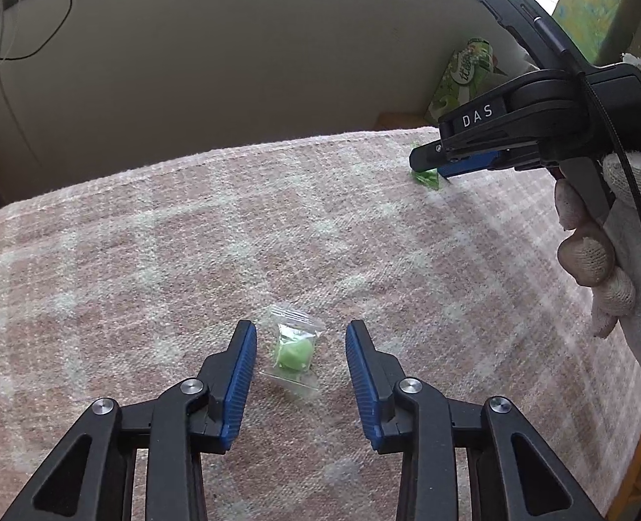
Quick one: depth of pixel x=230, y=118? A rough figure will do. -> About 56 cm
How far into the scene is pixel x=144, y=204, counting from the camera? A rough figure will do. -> About 15 cm
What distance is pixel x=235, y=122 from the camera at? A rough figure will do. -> About 57 cm
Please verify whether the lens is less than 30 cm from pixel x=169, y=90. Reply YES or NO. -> NO
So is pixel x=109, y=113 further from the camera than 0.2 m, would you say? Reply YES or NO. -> YES
